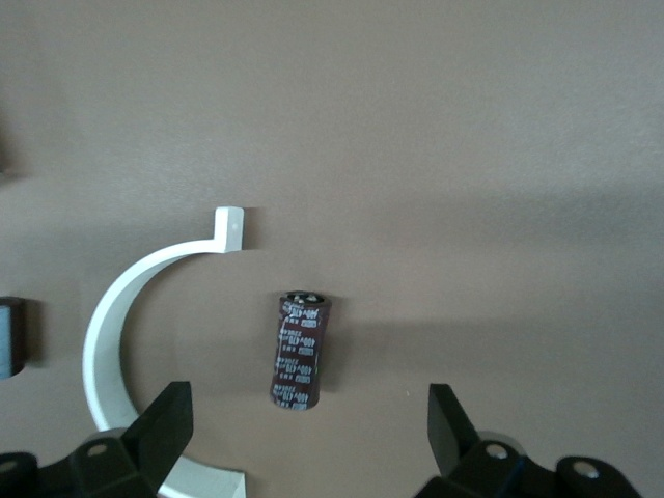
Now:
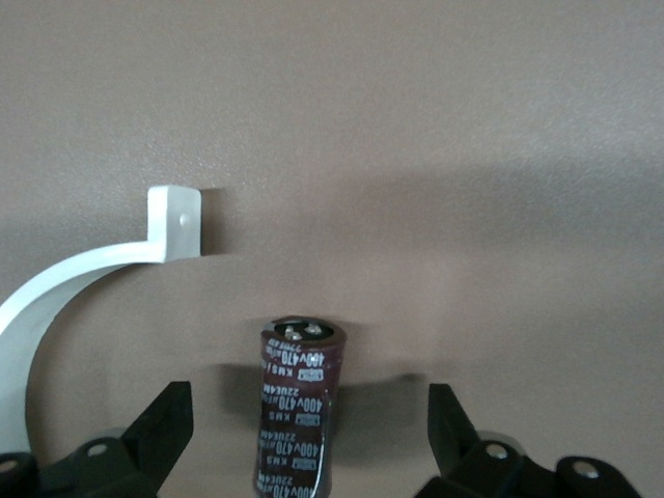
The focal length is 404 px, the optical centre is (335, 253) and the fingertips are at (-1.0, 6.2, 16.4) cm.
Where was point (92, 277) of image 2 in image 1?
[172, 261]
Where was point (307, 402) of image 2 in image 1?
[306, 340]
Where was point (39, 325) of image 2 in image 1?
[133, 292]
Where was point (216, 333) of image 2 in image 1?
[249, 299]
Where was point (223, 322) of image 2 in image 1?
[253, 292]
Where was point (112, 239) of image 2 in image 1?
[184, 237]
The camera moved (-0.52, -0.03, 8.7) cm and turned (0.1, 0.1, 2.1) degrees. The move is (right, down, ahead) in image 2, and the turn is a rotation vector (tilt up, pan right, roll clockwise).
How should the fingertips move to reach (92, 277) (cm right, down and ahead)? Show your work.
Match in image 1: (172, 261)
Lens distortion: small
Without the rotation = (172, 261) rotated by (-0.1, -0.1, -2.1) degrees = (172, 268)
Shift in x = 172 − 92 = 80 px
Pixels from centre = 172 − 335 = -163 px
Depth = (focal length × move right − pixels from centre × move ahead) ÷ shift = (404 × (-0.52) − (-163) × 8.7) ÷ 80 = (-210.08 − (-1418.1)) ÷ 80 = 1208.02 ÷ 80 = 15.1 cm
Right of the camera = (x − centre x) × depth ÷ focal length = (92 − 335) × 15.1 ÷ 404 = -9.1 cm
Down from the camera = (y − centre y) × depth ÷ focal length = (277 − 253) × 15.1 ÷ 404 = 0.9 cm
Offset = (right, down, depth) − fingertips = (-9.1, 0.9, 15.1) − (-1.0, 6.2, 16.4) = (-8.1, -5.3, -1.3) cm
Between the fingers? no
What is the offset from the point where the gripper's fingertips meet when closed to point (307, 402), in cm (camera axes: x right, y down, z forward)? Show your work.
Match in image 1: (306, 340)
Lens distortion: small
Without the rotation = (306, 340) rotated by (-0.1, -0.1, -2.1) degrees = (309, 342)
Shift in y = 342 − 402 = -60 px
Pixels from centre = 342 − 253 = 89 px
Depth = (focal length × move down − pixels from centre × move ahead) ÷ shift = (404 × (-0.03) − 89 × 8.7) ÷ (-60) = (-12.12 − 774.3) ÷ (-60) = -786.42 ÷ (-60) = 13.1 cm
Right of the camera = (x − centre x) × depth ÷ focal length = (307 − 335) × 13.1 ÷ 404 = -0.9 cm
Down from the camera = (y − centre y) × depth ÷ focal length = (402 − 253) × 13.1 ÷ 404 = 4.8 cm
Offset = (right, down, depth) − fingertips = (-0.9, 4.8, 13.1) − (-1.0, 6.2, 16.4) = (0.1, -1.4, -3.3) cm
Between the fingers? maybe
